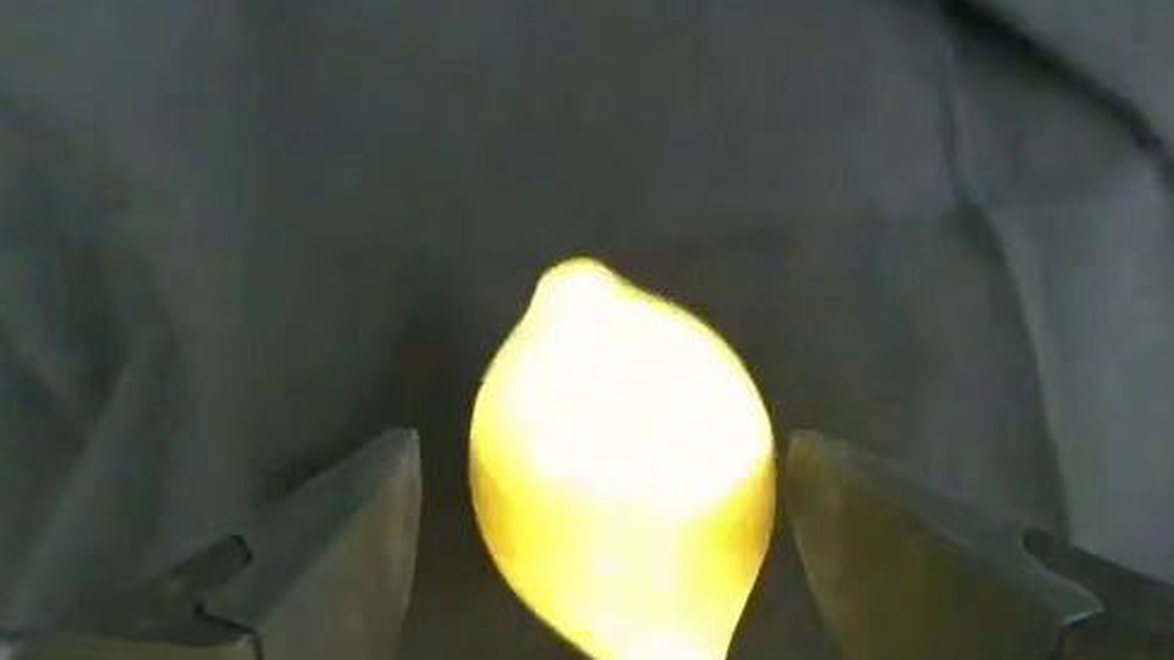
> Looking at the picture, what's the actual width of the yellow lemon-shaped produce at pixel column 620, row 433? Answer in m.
0.044 m, roughly.
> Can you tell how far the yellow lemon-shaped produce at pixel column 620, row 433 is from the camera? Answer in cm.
Depth: 10.4 cm.
